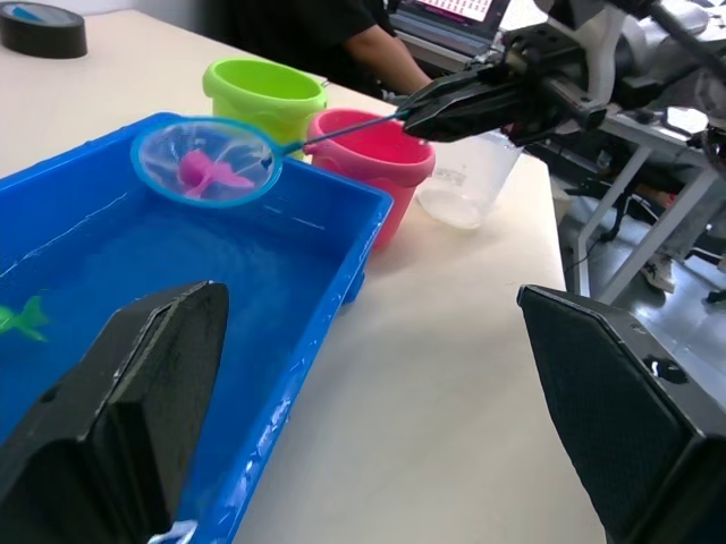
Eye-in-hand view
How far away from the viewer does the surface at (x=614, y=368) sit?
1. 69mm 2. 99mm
1
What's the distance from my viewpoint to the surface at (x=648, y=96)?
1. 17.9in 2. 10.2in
2
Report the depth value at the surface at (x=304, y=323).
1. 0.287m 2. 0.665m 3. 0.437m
1
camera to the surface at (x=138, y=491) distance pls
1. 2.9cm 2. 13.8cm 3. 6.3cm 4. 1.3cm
3
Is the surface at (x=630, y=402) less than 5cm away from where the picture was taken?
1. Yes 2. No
2
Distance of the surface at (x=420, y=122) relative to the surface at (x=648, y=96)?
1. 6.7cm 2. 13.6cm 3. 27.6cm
2
